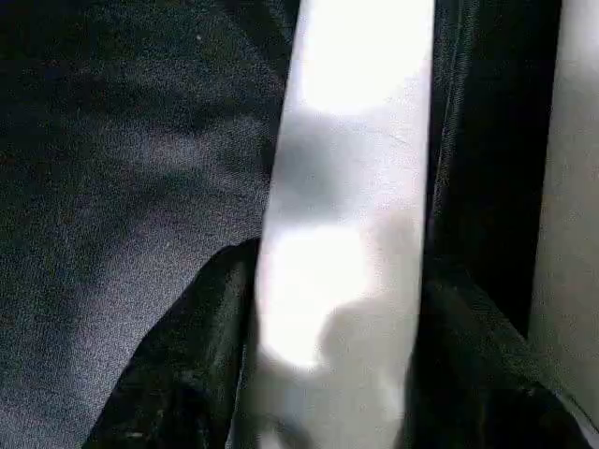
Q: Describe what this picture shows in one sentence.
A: A long white bar lies between two dark gripper fingers against a dark, fabric-like background, with part of another pale object at the right edge.
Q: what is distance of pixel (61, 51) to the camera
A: 0.140 m
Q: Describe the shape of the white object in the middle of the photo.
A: It is a long, straight bar shape.
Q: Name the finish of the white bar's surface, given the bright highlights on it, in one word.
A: Glossy
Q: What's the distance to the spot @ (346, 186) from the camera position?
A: 0.083 m
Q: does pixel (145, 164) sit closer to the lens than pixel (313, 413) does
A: No
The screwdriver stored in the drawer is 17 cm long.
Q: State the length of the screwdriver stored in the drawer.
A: The screwdriver is 17 cm long.
